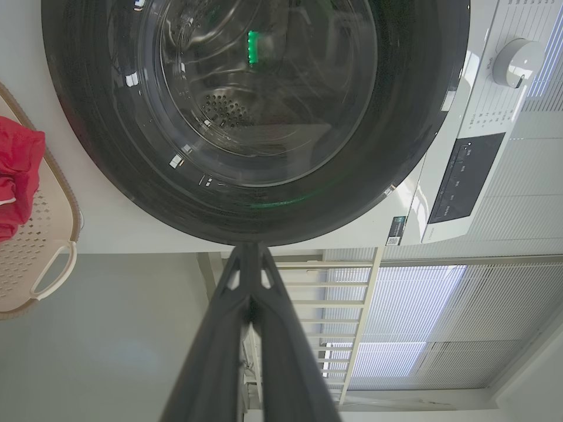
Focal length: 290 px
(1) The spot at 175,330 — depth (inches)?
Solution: 48.0 in.
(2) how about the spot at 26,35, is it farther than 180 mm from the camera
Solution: Yes.
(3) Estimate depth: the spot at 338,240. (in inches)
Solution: 20.3 in.
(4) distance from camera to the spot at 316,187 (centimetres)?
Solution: 41.4 cm.
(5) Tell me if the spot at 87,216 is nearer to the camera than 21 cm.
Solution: No.
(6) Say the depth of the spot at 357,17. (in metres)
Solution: 0.327 m.
